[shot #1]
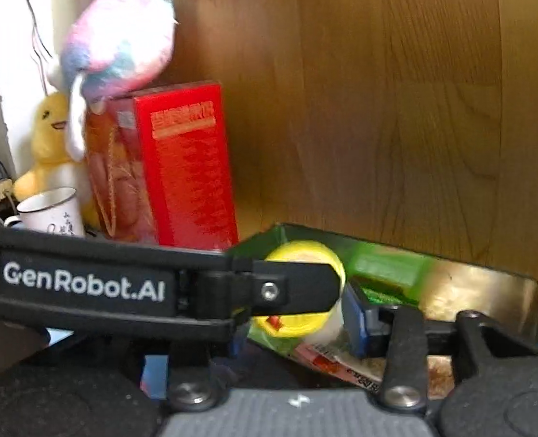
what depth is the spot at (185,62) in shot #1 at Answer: 15.8 inches
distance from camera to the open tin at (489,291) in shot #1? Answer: 7.4 inches
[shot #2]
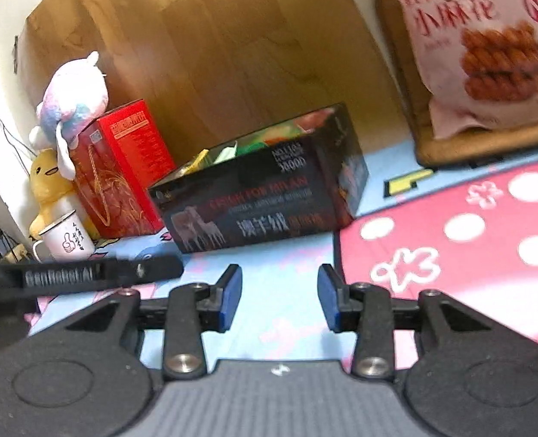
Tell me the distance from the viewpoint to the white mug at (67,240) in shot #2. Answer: 18.6 inches
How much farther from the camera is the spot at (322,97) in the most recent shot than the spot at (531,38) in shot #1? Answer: 9.0 inches
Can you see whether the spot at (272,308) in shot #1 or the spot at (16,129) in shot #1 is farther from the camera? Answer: the spot at (16,129) in shot #1
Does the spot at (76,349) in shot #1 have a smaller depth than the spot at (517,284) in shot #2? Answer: yes
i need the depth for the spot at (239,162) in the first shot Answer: 16.0 inches
